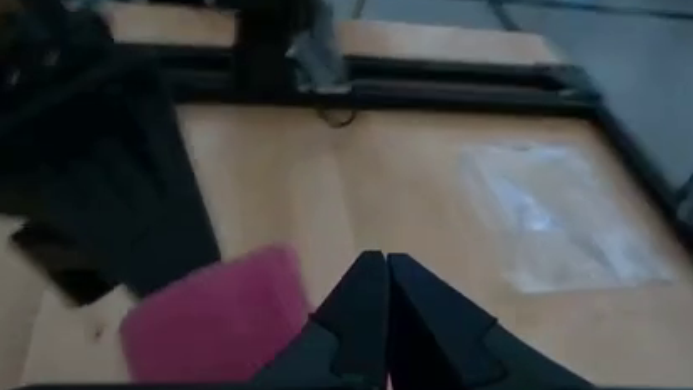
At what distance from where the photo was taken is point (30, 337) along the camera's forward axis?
32.3cm

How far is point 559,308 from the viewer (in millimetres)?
414

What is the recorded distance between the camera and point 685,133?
2.211 metres

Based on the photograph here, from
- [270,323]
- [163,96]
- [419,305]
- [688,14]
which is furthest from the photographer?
[688,14]

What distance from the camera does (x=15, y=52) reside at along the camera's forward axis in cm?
12.4

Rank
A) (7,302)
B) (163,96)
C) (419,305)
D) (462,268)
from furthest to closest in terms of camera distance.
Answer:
(462,268) > (7,302) > (163,96) > (419,305)

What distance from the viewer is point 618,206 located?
51.1 cm

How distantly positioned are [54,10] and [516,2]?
118.36 inches

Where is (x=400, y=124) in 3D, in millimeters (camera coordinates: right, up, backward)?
(54, 70, -541)

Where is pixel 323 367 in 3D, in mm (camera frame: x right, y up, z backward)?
(-3, -19, -62)

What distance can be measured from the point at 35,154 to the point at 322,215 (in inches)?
12.28

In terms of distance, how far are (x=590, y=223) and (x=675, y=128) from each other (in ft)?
6.827

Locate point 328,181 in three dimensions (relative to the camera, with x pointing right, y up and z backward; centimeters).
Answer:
(-1.5, 1.1, -46.4)

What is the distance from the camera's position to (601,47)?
2621 mm

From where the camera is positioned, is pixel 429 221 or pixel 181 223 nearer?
pixel 181 223

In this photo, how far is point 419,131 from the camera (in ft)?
1.763

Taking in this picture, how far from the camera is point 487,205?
1.578 feet

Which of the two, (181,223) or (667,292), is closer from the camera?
(181,223)

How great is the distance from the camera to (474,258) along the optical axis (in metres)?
0.435

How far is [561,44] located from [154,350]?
277.7cm

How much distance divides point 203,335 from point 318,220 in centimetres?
31.5

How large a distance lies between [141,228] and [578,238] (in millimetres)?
420

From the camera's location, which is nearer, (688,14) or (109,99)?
(109,99)
